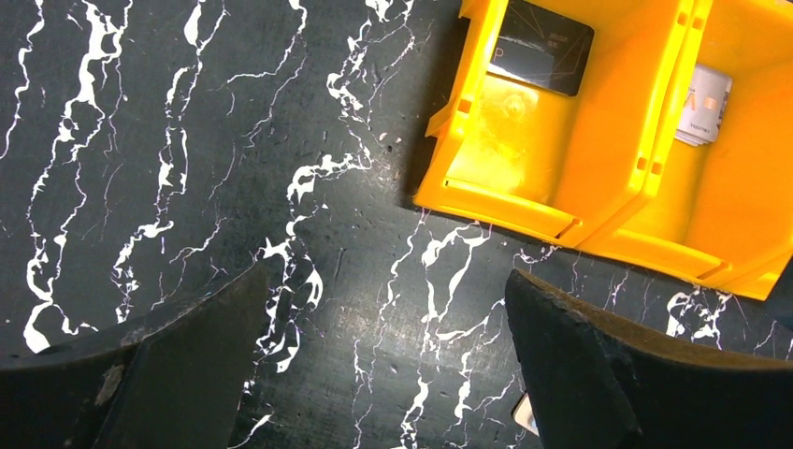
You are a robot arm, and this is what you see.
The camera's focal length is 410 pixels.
> What's the lateral misalignment of the white VIP credit card near (709, 89) relative to the jaws?
Relative to the jaws, the side-to-side position of the white VIP credit card near (709, 89) is 10.1 in right.
> left or right of the gripper, the grey credit card near (540, 53)?
To center on the grey credit card near (540, 53), the arm must translate right.
> What's the remaining forward stroke to the white VIP credit card near (709, 89)?
Along the gripper's pointing direction, the white VIP credit card near (709, 89) lies ahead of the fingertips by 8.1 in.
> I'd like the distance from the camera to the grey credit card near (540, 53).
From where the picture was taken, the grey credit card near (540, 53) is about 11.7 in away.
